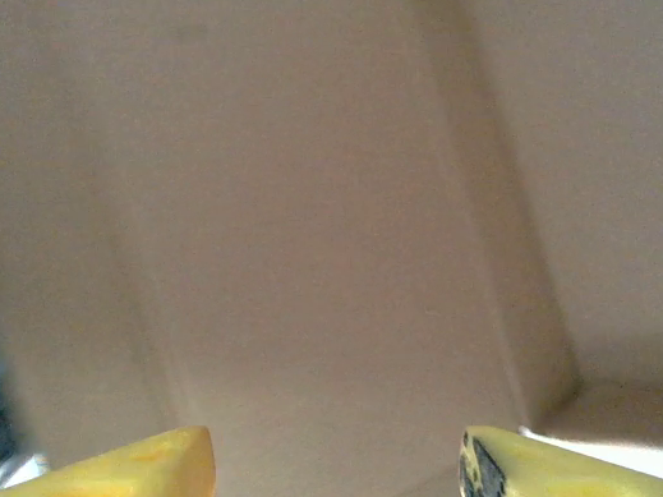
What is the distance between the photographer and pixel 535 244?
0.944 ft

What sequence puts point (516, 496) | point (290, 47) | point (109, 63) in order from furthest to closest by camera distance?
point (290, 47) > point (109, 63) > point (516, 496)

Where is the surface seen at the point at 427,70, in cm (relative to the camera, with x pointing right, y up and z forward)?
(5.0, 9.3, 26.4)

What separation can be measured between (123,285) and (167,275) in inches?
0.69

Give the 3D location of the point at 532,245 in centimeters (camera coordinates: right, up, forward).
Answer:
(11.5, 0.1, 28.9)

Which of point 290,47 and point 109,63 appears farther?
point 290,47

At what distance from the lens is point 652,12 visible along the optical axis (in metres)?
0.230

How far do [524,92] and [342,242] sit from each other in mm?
133

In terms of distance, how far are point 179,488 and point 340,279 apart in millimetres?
165

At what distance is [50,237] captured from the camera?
0.188m

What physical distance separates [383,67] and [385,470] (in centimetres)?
19.4

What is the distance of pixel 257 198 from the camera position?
22.4cm

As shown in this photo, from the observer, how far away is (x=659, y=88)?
0.767ft

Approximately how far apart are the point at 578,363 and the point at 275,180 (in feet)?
0.662

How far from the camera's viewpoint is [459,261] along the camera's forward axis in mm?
260

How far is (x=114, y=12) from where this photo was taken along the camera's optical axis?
0.209 metres

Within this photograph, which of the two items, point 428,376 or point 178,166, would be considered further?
point 428,376

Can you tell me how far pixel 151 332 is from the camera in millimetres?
199

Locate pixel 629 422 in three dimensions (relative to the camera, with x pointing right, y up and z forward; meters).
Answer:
(0.148, -0.086, 0.246)

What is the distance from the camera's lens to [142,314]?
0.652 ft

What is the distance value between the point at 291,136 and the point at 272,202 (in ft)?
0.106

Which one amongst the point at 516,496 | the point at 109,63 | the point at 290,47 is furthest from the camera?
the point at 290,47

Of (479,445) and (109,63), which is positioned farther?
(109,63)
